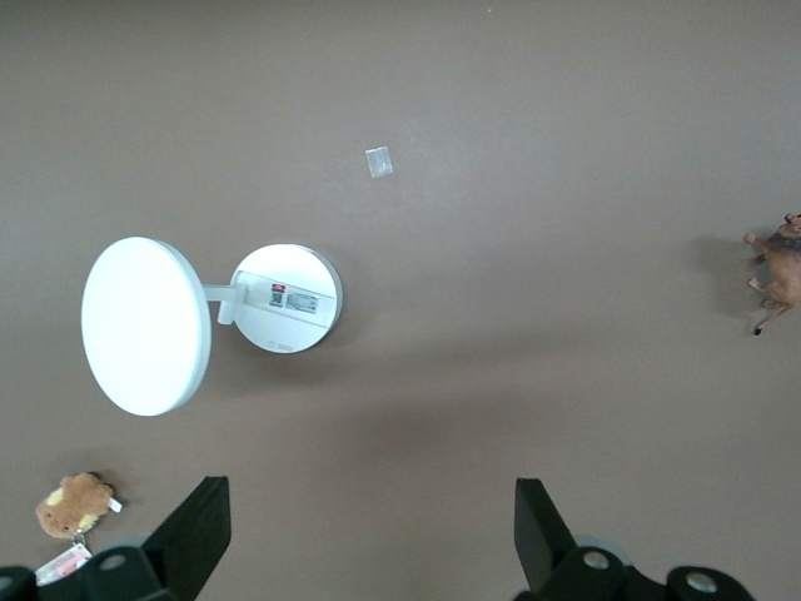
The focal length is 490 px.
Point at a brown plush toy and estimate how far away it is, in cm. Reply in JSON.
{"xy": [78, 502], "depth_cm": 55.5}
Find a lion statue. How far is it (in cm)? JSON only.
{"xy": [781, 266], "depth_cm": 48.7}
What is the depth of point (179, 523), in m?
0.120
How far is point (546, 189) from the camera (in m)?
0.522
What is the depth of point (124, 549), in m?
0.109
